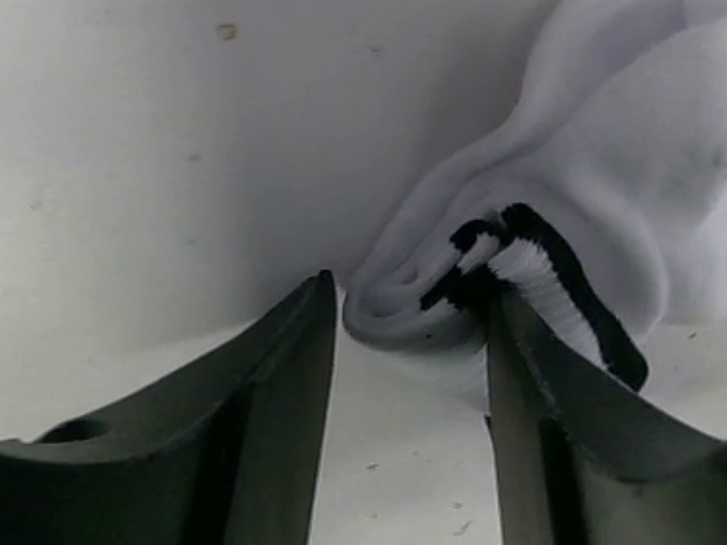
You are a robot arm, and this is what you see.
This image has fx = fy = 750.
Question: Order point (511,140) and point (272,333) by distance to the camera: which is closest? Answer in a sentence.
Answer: Pretty sure it's point (272,333).

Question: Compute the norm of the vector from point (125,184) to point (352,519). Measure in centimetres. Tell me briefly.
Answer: roughly 12.6 cm

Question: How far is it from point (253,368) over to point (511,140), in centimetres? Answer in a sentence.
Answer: My estimate is 7.4 cm.

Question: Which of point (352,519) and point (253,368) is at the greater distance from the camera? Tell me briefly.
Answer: Probably point (352,519).

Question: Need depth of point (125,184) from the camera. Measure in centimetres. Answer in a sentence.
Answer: The depth is 12.6 cm.

